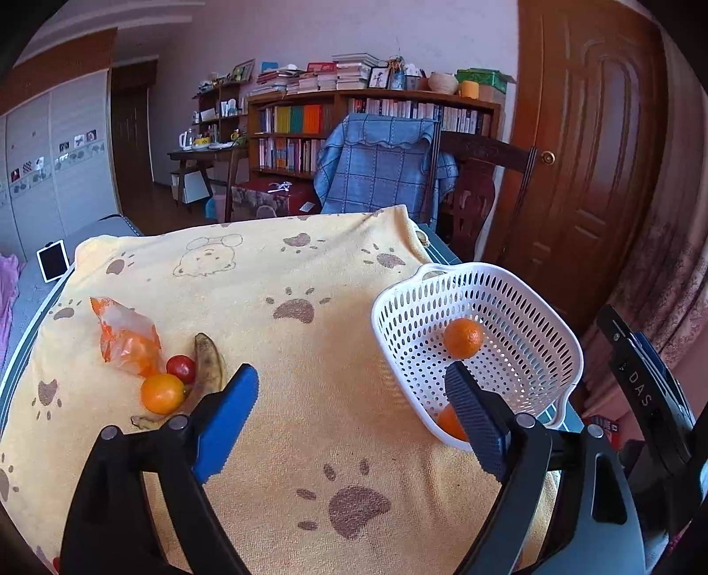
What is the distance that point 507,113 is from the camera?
940mm

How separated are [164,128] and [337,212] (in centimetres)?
405.3

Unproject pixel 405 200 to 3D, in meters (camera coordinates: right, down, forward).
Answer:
(0.226, -0.383, 1.087)

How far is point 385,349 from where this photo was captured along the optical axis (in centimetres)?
19.4

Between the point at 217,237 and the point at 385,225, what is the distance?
0.294m

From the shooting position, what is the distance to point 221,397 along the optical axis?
0.082m

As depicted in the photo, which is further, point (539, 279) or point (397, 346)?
point (539, 279)

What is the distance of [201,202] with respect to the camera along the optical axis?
2711 mm

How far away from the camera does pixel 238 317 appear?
288mm

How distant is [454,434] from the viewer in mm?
177

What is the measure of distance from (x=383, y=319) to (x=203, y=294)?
0.229m

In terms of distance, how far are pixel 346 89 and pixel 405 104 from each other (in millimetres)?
319

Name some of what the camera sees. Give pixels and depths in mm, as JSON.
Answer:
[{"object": "yellow paw-print cloth", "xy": [310, 354], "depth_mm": 262}, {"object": "white basket", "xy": [407, 336], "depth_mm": 272}, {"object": "orange bag", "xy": [126, 336], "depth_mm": 175}, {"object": "banana", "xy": [208, 367], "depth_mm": 209}, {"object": "blue cloth", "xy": [385, 173], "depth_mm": 1090}, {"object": "tomato", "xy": [182, 368], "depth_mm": 209}]

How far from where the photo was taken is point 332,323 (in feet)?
0.968

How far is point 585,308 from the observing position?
109.0 cm

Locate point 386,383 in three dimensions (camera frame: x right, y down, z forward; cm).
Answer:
(3.3, 8.6, 24.5)

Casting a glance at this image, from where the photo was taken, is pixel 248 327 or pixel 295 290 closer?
pixel 248 327

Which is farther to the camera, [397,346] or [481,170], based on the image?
[481,170]
